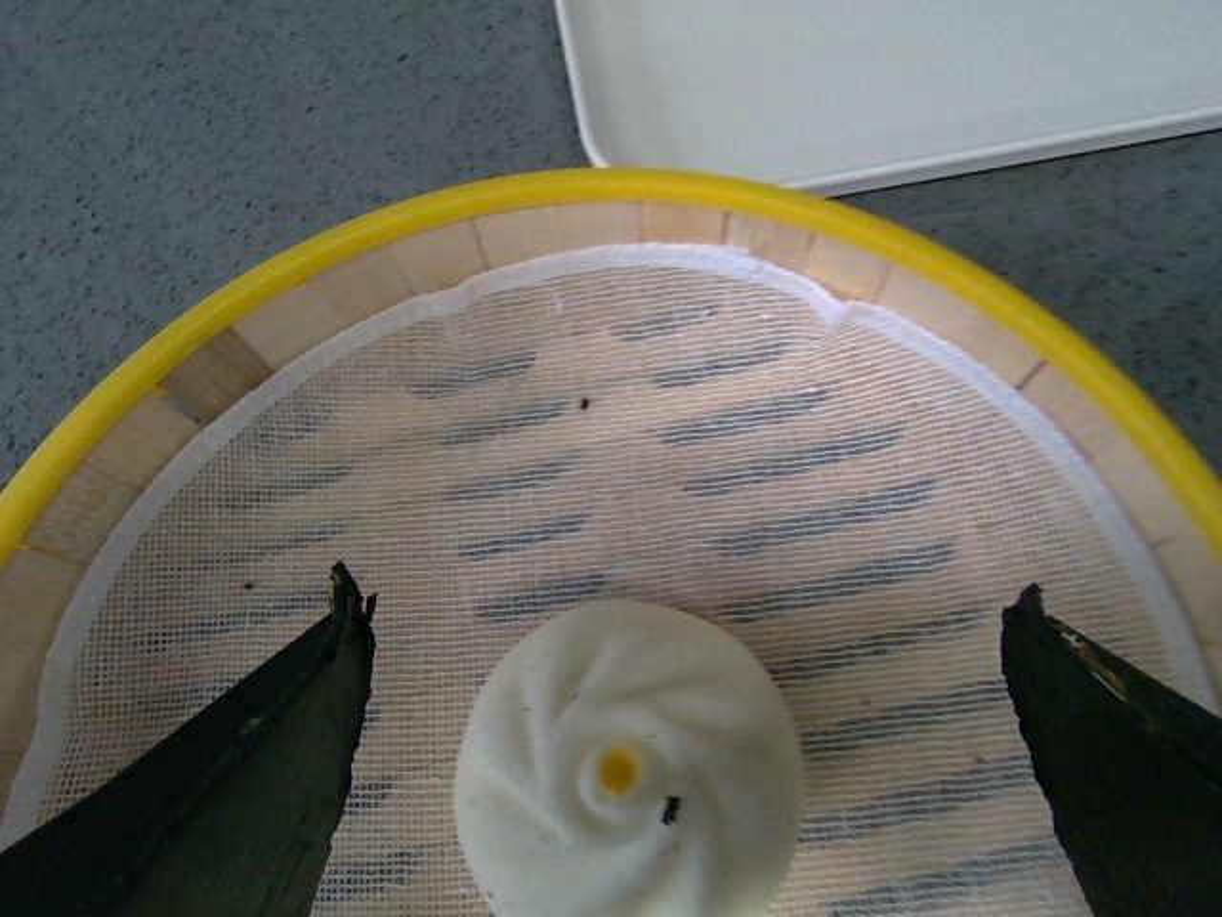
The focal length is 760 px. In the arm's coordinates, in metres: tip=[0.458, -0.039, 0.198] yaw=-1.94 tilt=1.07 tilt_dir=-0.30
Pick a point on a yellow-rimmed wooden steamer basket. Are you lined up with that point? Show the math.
Yellow-rimmed wooden steamer basket: at (596, 419)
Spot straight below the gripper: (678, 672)
Offset right in the picture ≈ -0.015 m
Offset up in the picture ≈ 0.062 m
Picture right, in the arm's axes = (cos(yaw), sin(yaw)) = (cos(-1.94), sin(-1.94)) = (-0.361, -0.933)
Picture up, in the arm's axes = (-sin(yaw), cos(yaw)) = (0.933, -0.361)
Move = offset right * picture right + offset up * picture up = -0.015 * (-0.361, -0.933) + 0.062 * (0.933, -0.361) = (0.063, -0.008) m
Target = tip + move = (0.458, -0.039) + (0.063, -0.008) = (0.521, -0.047) m
Length of the move = sqrt(0.063^2 + (-0.008)^2) = 0.064 m
Lined up (within 0.02 m)? 0.064 >= 0.02, so no
